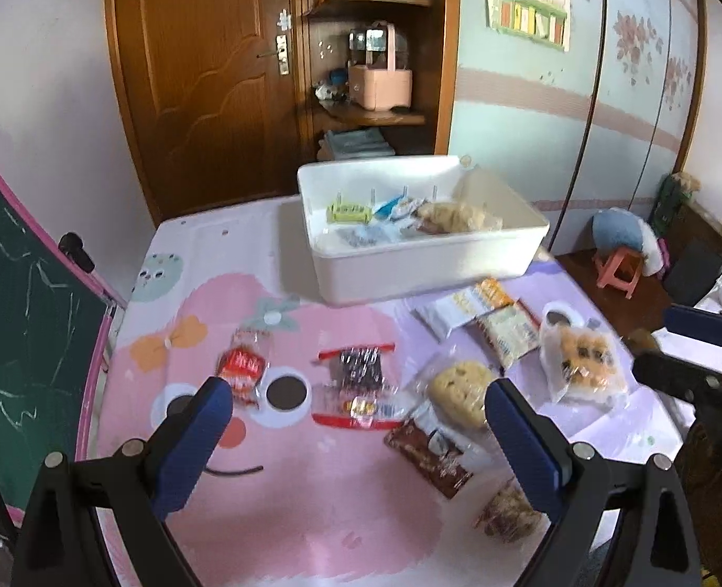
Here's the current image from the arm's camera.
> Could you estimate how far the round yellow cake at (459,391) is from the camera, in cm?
27.4
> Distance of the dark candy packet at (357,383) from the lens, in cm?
29.8
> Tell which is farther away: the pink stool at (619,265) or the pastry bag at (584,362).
pink stool
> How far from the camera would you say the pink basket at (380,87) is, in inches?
36.8
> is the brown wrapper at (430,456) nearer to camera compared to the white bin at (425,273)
Yep
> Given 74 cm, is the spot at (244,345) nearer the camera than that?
Yep
